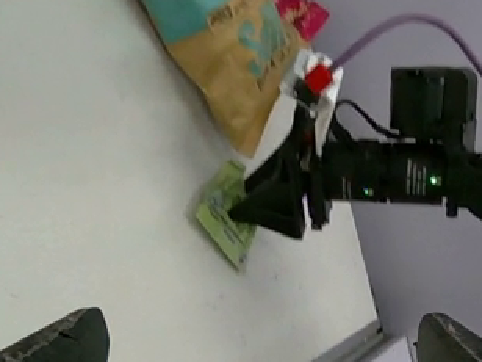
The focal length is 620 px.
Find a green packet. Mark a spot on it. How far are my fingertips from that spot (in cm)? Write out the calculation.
Where the fingertips would meet: pixel (258, 324), depth ≈ 14.9 cm
Green packet: pixel (232, 234), depth ≈ 60.9 cm
Forward = object depth - fingertip depth = 60.9 - 14.9 = 46.0 cm
Right of the fingertips ≈ -4.3 cm
Down from the fingertips ≈ -3.7 cm
Total distance = sqrt(forward^2 + right^2 + down^2) = sqrt(46.0^2 + (-4.3)^2 + (-3.7)^2) = 46.3 cm
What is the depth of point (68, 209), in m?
0.458
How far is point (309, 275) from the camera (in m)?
0.738
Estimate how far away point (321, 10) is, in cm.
82.8
